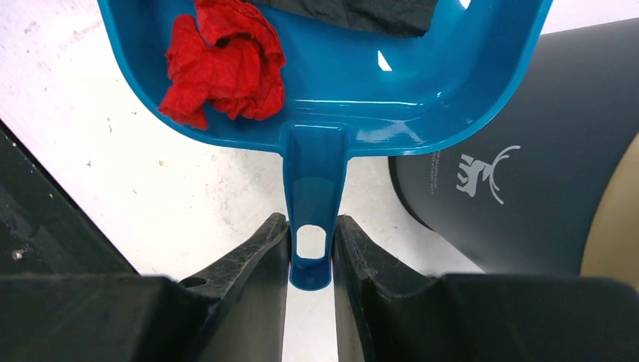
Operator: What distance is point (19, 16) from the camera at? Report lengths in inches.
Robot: The depth of point (19, 16) is 11.4 in.
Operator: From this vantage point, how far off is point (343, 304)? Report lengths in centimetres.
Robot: In camera coordinates, point (343, 304) has a depth of 10.5 cm.
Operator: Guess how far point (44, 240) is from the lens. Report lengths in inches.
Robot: The range from the camera to point (44, 240) is 13.5 in.
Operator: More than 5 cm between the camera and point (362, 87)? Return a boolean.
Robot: True
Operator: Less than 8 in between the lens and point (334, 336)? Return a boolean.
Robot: False
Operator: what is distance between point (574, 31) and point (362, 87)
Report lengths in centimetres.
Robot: distance from point (574, 31) to point (362, 87) is roughly 19.6 cm
